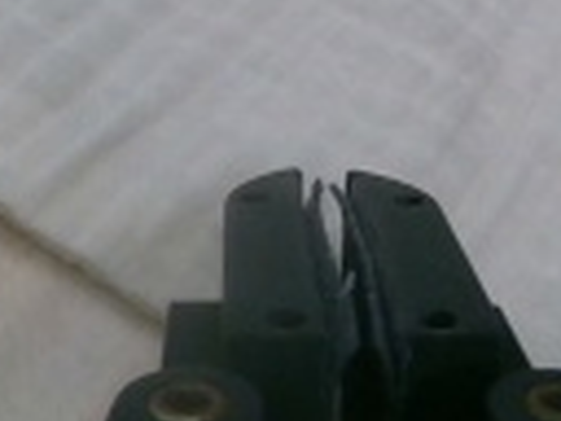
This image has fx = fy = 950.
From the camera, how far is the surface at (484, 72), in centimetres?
approx. 13.3 cm

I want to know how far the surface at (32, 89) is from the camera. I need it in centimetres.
approx. 12.6 cm

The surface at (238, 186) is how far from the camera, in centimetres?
approx. 10.8 cm

